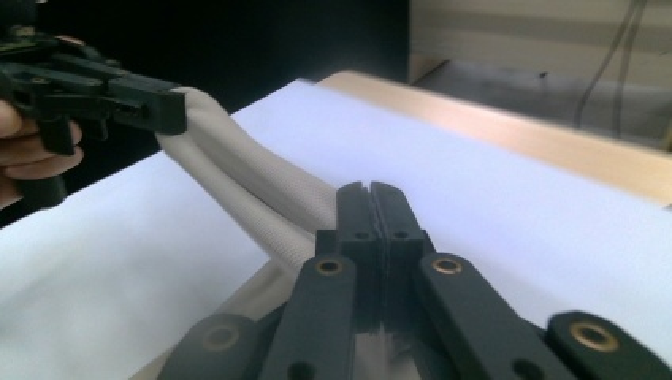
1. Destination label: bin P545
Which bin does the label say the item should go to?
Bin P545
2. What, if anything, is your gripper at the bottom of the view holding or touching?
Its jaws are close to or touching a pale, off-white, flexible fabric-like item, but it's hard to tell whether they grip it.
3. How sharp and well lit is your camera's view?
The view is somewhat soft and hazy, with a bright white surface against a very dark area behind it.
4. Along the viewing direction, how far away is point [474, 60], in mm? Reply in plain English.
Point [474, 60] appears at a camera distance of 1477 mm.
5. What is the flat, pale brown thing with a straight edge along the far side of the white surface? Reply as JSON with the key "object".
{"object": "table edge"}
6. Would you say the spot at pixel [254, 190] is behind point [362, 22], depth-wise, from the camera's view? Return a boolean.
False
